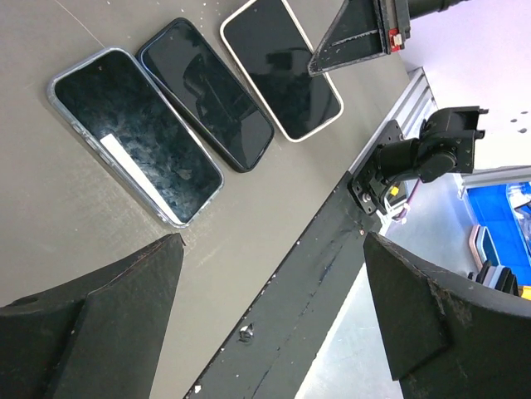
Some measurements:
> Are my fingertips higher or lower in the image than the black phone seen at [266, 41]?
Lower.
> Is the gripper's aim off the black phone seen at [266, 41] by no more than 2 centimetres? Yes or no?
No.
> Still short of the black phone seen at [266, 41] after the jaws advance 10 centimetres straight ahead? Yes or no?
Yes.
